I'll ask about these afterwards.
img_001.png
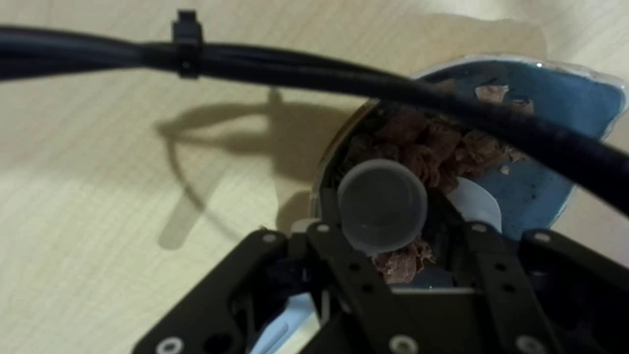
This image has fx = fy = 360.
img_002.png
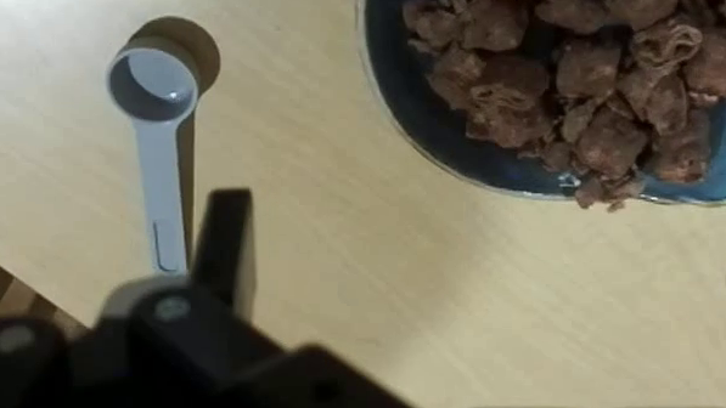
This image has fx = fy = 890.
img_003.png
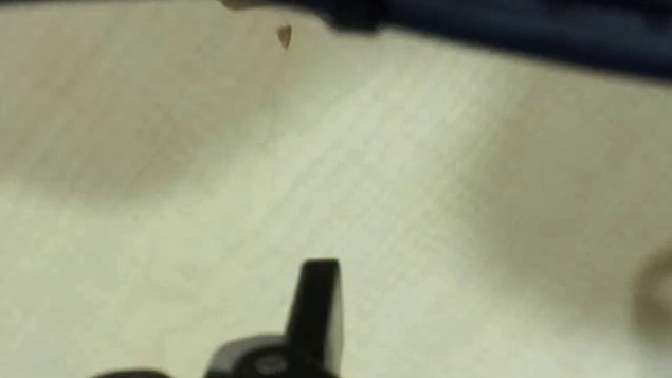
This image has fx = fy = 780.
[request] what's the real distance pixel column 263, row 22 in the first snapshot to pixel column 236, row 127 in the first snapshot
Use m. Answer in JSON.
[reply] {"value_m": 0.061}
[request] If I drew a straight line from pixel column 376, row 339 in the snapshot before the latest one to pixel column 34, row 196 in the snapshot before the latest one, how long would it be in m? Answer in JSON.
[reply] {"value_m": 0.204}
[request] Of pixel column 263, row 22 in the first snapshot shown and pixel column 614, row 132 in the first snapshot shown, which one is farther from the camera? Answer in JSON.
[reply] {"value": "pixel column 614, row 132 in the first snapshot shown"}
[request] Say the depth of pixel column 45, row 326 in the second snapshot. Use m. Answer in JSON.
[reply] {"value_m": 0.111}
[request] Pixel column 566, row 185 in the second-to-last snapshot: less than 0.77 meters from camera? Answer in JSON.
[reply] {"value": true}
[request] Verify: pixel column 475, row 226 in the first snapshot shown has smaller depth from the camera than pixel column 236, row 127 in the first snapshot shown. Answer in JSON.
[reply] {"value": true}
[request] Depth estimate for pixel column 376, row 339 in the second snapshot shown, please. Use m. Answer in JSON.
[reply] {"value_m": 0.516}
